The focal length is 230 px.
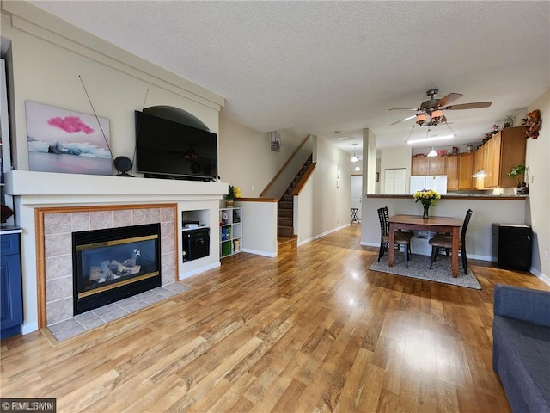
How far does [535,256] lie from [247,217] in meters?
4.68

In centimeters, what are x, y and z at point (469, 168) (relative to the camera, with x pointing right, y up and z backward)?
(544, 107, -652)

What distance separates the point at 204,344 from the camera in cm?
189

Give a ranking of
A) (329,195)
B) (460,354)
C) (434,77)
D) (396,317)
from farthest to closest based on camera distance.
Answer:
(329,195), (434,77), (396,317), (460,354)

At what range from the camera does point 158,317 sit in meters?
2.27

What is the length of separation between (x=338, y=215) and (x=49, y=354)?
715cm

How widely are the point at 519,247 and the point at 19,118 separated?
6.41 metres

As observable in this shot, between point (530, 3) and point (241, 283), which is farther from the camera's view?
point (241, 283)

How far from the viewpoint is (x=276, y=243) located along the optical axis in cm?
449

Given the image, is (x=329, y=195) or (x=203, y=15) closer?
(x=203, y=15)

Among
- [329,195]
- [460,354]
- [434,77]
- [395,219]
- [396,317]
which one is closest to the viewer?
[460,354]

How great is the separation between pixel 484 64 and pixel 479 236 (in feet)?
10.3

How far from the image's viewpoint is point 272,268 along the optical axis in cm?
381

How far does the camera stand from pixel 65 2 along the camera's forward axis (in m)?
1.87

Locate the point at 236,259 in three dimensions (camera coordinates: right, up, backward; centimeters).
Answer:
(-70, -96, -425)

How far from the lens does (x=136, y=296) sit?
106 inches

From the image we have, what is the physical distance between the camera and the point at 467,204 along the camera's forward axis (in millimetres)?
4508

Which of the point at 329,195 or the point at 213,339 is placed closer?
the point at 213,339

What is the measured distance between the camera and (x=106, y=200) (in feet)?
7.89

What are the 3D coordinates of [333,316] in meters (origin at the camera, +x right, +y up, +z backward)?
(0.59, -1.10, -2.34)

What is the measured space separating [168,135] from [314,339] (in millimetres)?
2857

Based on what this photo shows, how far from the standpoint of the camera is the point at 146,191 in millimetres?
2678

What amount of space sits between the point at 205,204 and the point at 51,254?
70.6 inches
